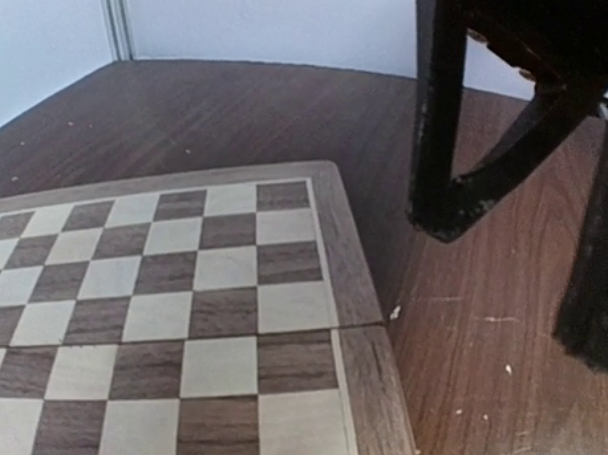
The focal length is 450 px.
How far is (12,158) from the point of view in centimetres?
39.8

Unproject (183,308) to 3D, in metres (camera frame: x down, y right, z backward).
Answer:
(0.036, -0.055, -0.195)

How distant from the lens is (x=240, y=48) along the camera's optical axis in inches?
24.93

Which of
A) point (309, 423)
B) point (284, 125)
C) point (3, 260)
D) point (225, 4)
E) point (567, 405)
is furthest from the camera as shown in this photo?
point (225, 4)

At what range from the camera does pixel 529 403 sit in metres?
0.174

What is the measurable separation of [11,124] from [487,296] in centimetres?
56.4

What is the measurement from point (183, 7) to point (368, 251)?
21.96 inches

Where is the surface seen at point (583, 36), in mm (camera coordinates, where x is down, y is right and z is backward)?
(-58, 80, -106)

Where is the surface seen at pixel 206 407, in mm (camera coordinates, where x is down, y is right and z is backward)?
(67, -37, -155)

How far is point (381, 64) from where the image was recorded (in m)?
0.563

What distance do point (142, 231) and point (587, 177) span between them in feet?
1.134

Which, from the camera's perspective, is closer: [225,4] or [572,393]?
[572,393]

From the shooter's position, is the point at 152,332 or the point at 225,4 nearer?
the point at 152,332

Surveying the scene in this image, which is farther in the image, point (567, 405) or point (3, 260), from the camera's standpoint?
point (3, 260)

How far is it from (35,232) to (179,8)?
514 millimetres

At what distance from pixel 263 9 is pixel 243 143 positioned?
31.6 centimetres

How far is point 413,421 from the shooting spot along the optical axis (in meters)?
0.173

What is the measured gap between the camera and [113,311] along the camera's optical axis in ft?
0.638

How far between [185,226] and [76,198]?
0.095 meters

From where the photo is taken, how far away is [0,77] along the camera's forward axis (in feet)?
1.594

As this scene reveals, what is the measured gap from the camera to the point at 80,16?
59.1 cm

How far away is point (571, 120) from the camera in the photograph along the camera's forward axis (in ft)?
0.370

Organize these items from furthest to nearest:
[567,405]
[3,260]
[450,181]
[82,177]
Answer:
[82,177] > [3,260] > [567,405] > [450,181]
